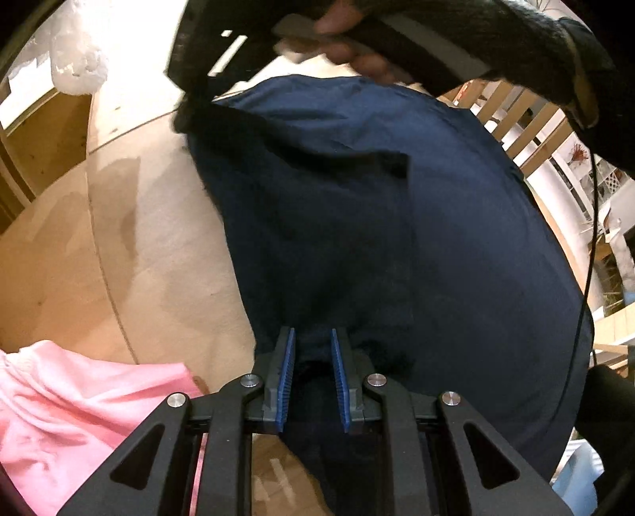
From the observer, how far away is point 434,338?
0.176 m

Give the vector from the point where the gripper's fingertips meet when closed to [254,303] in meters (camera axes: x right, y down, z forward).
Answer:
(-0.036, -0.013, 0.016)

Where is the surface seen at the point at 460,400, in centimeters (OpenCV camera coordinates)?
(4.9, 4.4, 6.3)

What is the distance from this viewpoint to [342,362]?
0.089m

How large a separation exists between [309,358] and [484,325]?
0.559ft

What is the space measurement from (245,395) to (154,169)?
22.4cm

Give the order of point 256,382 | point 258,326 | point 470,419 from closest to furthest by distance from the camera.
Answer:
point 470,419 → point 256,382 → point 258,326

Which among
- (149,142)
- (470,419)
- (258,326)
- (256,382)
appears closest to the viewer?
(470,419)

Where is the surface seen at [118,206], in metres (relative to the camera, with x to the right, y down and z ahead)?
(-0.177, -0.056, 0.162)

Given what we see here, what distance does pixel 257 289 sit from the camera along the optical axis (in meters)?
0.150

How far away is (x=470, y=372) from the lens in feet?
0.552

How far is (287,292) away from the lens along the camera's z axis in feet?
0.501

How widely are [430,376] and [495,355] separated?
0.083m

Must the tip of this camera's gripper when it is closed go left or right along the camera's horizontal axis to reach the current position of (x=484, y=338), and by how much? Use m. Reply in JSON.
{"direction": "right", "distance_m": 0.159}

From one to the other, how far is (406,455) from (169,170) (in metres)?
0.257

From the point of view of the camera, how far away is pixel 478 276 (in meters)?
0.203

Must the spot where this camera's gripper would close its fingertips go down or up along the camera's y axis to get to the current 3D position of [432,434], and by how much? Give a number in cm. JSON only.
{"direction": "down", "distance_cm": 2.1}

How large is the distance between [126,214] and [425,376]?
28.1 cm

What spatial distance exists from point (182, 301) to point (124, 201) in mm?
117

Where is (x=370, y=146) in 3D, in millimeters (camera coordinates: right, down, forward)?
(61, -133, 238)

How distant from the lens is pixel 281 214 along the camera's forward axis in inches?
6.81

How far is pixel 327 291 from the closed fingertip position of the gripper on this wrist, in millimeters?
34

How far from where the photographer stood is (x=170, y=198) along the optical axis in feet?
0.583

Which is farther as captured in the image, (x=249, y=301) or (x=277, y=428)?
(x=249, y=301)

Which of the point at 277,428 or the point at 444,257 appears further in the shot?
the point at 444,257

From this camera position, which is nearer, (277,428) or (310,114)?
(277,428)

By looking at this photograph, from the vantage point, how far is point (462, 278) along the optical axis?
20.0cm
